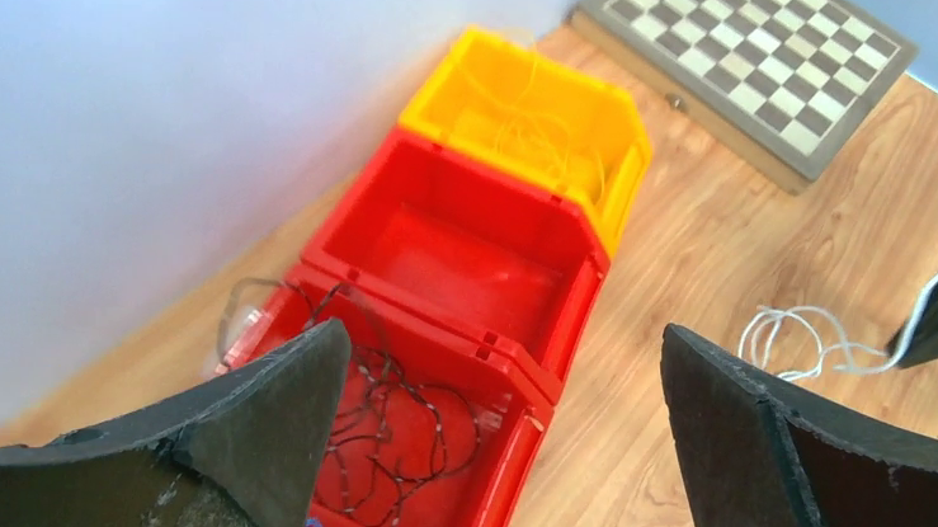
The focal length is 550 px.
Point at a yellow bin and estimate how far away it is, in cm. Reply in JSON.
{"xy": [448, 100], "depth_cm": 43.6}
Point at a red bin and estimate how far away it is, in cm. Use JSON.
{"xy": [537, 437], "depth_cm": 34.1}
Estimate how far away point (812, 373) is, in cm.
43.1
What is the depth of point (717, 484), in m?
0.109
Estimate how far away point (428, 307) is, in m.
0.321
